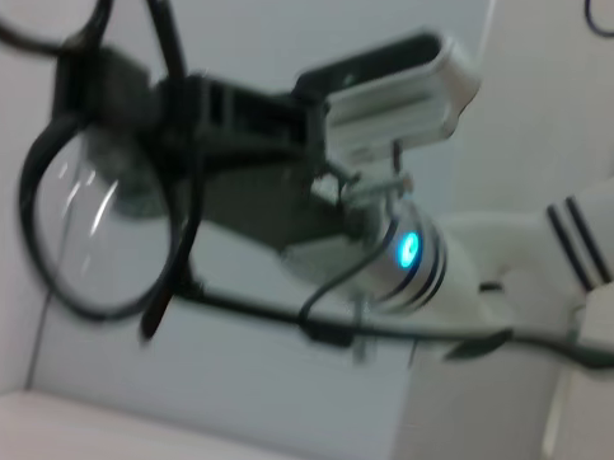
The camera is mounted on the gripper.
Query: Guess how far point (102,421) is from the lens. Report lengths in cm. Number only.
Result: 77.7
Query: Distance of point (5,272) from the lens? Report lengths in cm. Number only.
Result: 74.7
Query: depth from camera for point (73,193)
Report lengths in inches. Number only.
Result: 32.7
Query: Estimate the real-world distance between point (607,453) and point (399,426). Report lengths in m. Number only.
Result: 1.106
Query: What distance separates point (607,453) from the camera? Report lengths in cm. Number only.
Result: 169.3
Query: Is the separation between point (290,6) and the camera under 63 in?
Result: yep
